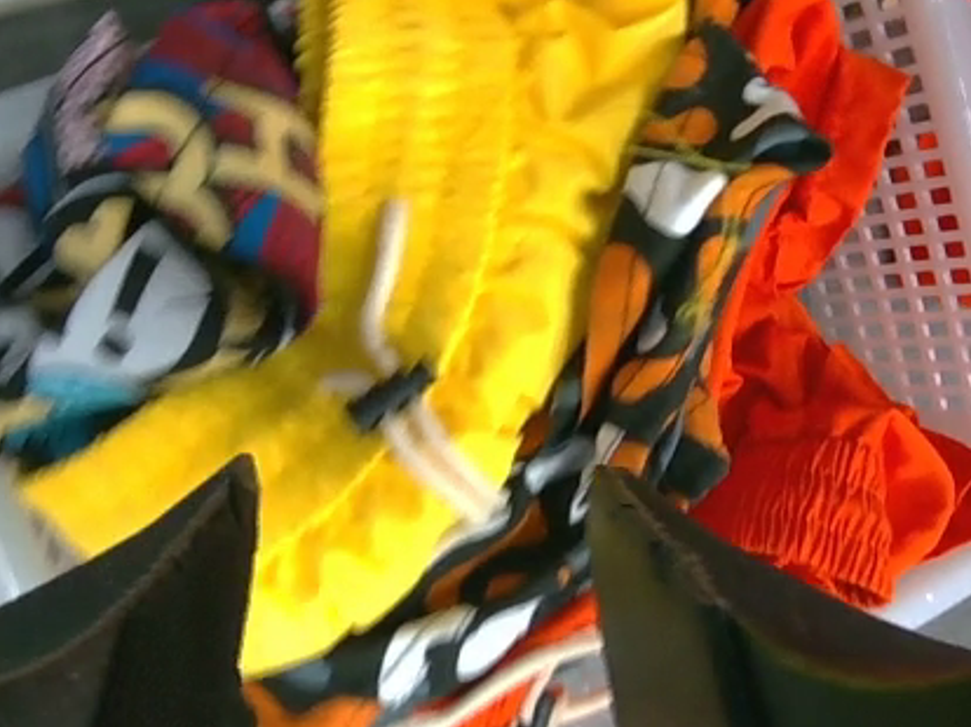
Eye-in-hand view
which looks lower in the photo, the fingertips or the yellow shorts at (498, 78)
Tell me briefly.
The fingertips are lower in the photo.
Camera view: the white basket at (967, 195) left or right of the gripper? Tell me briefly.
Right!
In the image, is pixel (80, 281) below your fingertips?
No.
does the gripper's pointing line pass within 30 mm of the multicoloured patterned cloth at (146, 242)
No.
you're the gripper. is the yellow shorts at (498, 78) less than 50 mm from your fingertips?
No.
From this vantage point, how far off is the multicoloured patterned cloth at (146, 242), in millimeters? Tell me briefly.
198 mm.
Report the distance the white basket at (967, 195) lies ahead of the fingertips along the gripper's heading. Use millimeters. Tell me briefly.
Still 169 mm.
